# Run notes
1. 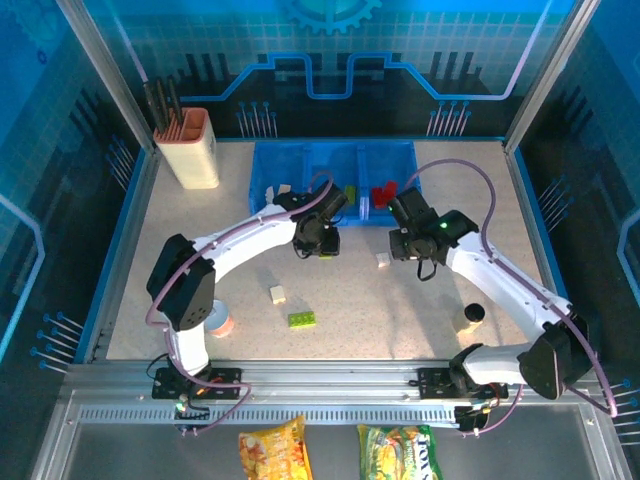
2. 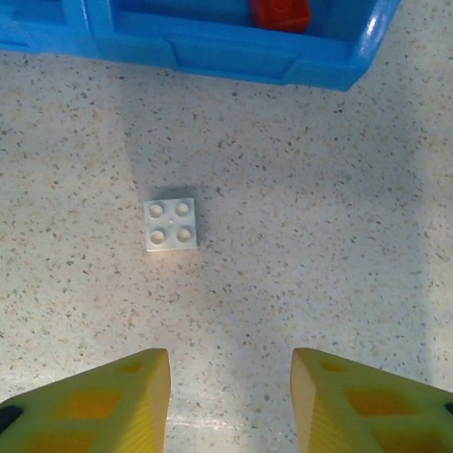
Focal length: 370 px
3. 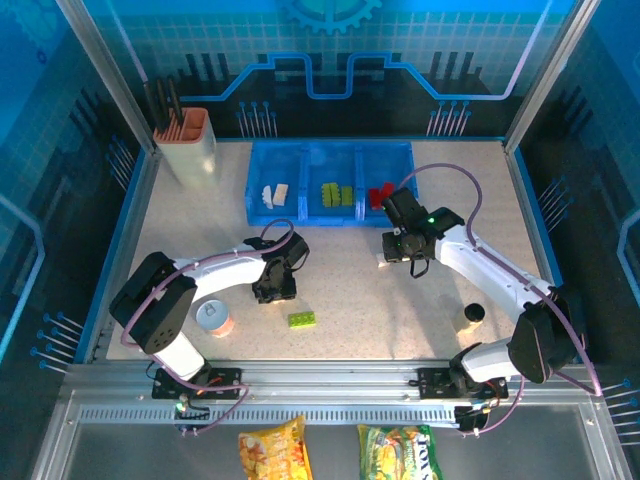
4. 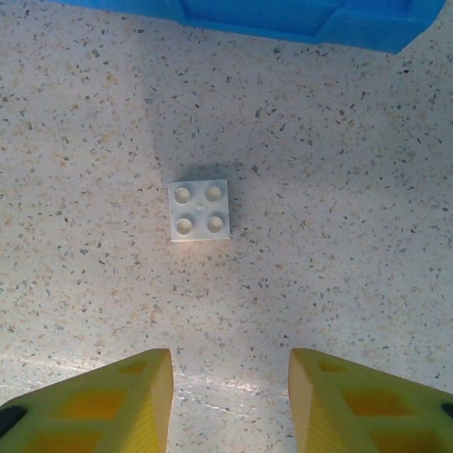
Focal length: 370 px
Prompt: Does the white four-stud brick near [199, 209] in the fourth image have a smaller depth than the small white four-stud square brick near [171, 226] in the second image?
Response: Yes

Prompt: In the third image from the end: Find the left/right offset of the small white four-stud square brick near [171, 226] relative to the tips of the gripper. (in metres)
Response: Left by 0.035 m

